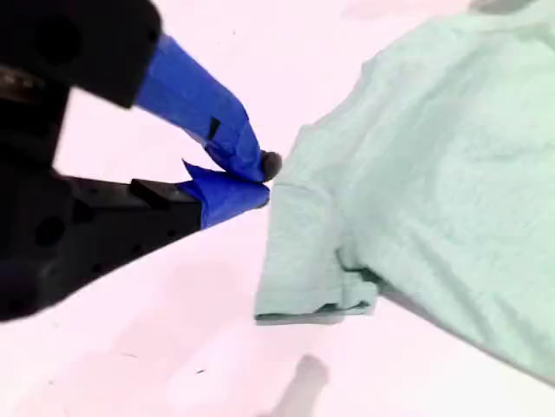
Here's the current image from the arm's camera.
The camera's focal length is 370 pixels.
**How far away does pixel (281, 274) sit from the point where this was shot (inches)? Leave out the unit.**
7.9

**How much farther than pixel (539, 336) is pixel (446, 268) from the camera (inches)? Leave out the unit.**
1.1

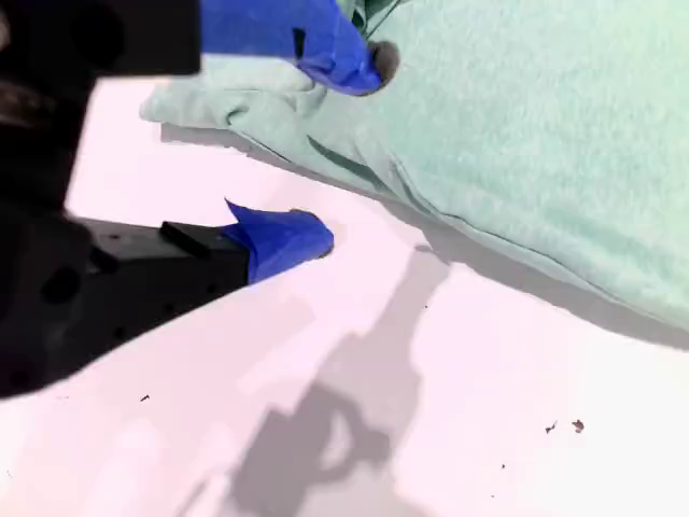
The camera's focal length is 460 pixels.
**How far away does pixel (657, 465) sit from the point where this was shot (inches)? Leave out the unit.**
4.6

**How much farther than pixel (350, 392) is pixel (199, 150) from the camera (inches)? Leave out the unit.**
3.3

